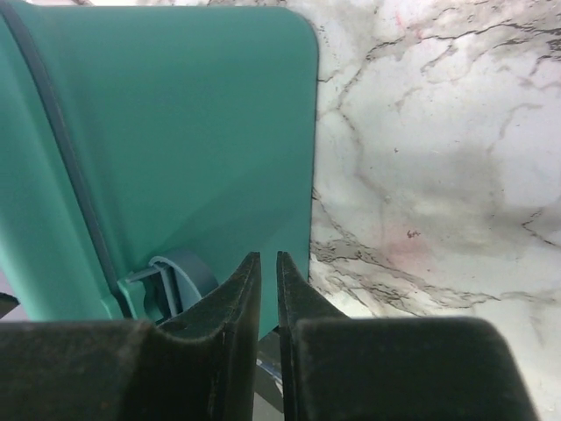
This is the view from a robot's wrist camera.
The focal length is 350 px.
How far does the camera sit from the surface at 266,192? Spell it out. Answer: eighteen centimetres
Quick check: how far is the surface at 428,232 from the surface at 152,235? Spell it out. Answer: thirteen centimetres
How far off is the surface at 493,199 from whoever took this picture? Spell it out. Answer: fourteen centimetres
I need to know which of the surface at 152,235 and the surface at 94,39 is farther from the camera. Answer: the surface at 152,235
